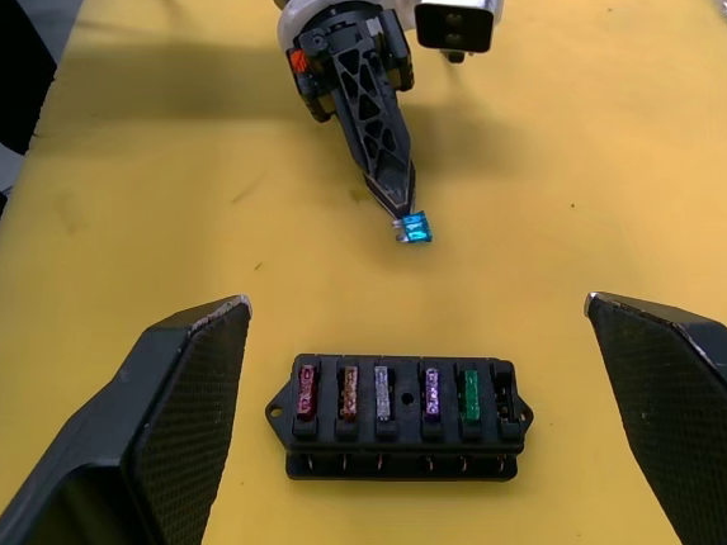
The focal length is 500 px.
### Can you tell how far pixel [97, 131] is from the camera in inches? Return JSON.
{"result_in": 11.0}

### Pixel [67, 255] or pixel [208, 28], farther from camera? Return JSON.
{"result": "pixel [208, 28]"}

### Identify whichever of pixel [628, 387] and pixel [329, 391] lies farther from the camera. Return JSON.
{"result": "pixel [329, 391]"}

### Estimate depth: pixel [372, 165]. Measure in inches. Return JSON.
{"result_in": 9.7}

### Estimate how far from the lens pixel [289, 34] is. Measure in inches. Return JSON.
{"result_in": 9.9}

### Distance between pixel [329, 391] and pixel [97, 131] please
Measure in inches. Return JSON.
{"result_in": 8.1}

